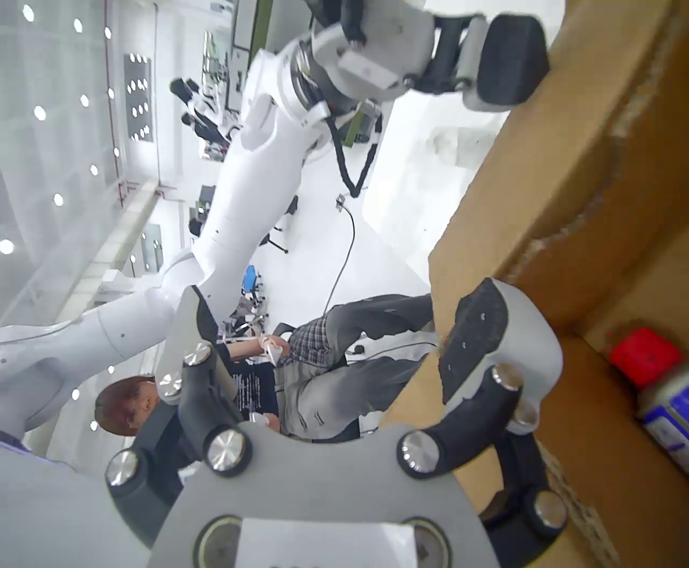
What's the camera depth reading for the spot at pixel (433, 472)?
53 mm

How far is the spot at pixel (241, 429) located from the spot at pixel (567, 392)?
199 mm

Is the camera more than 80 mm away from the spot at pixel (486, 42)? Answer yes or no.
yes

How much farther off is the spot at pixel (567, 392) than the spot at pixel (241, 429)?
93 mm

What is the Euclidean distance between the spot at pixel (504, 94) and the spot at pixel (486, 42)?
35 mm

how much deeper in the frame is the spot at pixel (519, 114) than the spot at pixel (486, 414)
88 mm

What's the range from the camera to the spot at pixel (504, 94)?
142 mm

